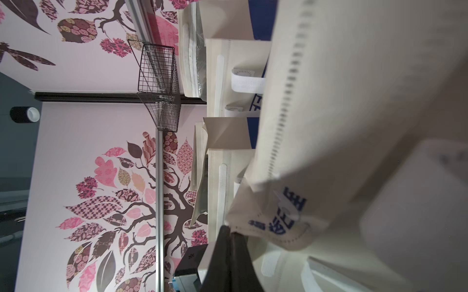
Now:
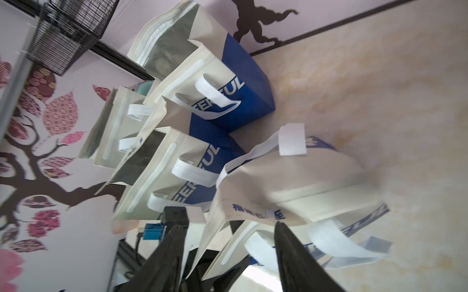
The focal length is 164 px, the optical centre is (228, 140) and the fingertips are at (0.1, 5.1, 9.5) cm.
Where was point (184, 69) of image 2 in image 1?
[213, 77]
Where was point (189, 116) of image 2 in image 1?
[245, 124]
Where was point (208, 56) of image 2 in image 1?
[222, 46]
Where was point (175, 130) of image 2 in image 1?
[215, 150]
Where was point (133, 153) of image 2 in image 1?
[199, 183]
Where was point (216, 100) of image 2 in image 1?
[262, 89]
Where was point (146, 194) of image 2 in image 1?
[222, 224]
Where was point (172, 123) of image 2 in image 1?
[223, 141]
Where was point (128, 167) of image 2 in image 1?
[203, 198]
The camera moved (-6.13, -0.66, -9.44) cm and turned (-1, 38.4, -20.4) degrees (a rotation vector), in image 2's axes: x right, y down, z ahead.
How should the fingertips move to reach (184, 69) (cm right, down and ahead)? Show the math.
Same point in image 1: (213, 77)
Lens distortion: small
With the camera's turn undone = (213, 77) rotated by (1, -38.4, 20.4) degrees = (112, 29)
Disparity in x = 112 − 184 = -72 px
Pixels from centre = 112 − 228 = -116 px
Depth = (focal length × move right − pixels from centre × move ahead) ÷ disparity = (164 × (-6.13) − (-116) × (-9.44)) ÷ (-72) = (-1005.32 − 1095.04) ÷ (-72) = -2100.36 ÷ (-72) = 29.2 cm
Right of the camera ≈ -7.7 cm
Down from the camera ≈ -11.8 cm
From the fingertips = (right, down, depth) − fingertips = (-7.7, -11.8, 29.2) − (0.1, 5.1, 9.5) = (-7.8, -16.9, 19.7) cm
Between the fingers? no
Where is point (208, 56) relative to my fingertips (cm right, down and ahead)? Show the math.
Same point in image 1: (222, 46)
Lens distortion: small
With the camera's turn undone = (222, 46) rotated by (1, -38.4, 20.4) degrees = (139, 4)
Disparity in x = 139 − 208 = -69 px
Pixels from centre = 139 − 228 = -89 px
Depth = (focal length × move right − pixels from centre × move ahead) ÷ disparity = (164 × (-6.13) − (-89) × (-9.44)) ÷ (-69) = (-1005.32 − 840.16) ÷ (-69) = -1845.48 ÷ (-69) = 26.7 cm
Right of the camera ≈ -3.2 cm
Down from the camera ≈ -12.7 cm
From the fingertips = (right, down, depth) − fingertips = (-3.2, -12.7, 26.7) − (0.1, 5.1, 9.5) = (-3.3, -17.8, 17.2) cm
Between the fingers? no
